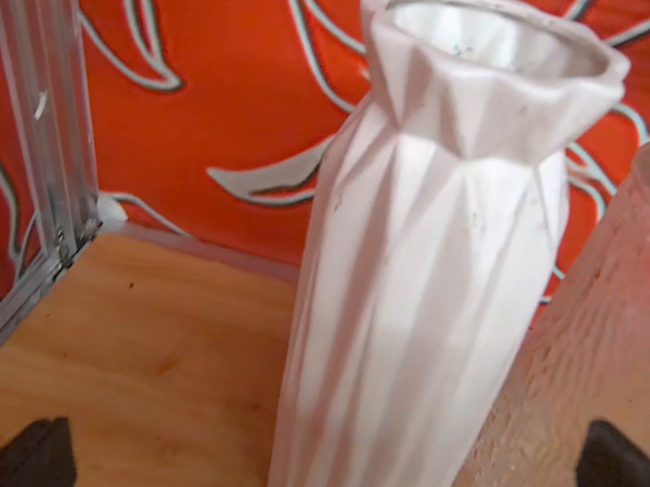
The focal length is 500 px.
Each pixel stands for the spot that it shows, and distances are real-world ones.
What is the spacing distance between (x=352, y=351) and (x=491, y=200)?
67 mm

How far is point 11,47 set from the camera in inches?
11.90

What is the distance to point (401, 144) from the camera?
5.15 inches

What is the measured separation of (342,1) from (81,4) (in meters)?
0.178

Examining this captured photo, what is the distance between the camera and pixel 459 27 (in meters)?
0.151

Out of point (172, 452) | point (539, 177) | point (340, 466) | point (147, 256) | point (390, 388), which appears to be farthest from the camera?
point (147, 256)

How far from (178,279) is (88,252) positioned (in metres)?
0.072

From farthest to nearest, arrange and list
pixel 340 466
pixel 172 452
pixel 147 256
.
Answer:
1. pixel 147 256
2. pixel 172 452
3. pixel 340 466

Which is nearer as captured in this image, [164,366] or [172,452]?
[172,452]

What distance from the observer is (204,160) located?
1.220 ft

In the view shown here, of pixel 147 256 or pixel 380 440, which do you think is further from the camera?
pixel 147 256

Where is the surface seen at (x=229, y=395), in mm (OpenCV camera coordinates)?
(-56, 82, 316)

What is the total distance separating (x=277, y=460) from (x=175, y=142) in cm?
21.7

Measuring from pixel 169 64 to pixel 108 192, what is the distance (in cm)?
12.8

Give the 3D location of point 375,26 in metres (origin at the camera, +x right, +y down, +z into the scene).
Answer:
(0.013, -0.050, 0.118)

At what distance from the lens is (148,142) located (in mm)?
373

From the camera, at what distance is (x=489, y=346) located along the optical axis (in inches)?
6.24

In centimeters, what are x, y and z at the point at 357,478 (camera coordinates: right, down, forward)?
(1.3, 8.1, 20.6)

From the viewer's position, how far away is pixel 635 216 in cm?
17.0

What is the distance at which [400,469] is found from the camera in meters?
0.199

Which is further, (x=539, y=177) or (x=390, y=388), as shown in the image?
(x=390, y=388)

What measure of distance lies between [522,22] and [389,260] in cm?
8.0

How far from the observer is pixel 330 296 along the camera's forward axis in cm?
17.0
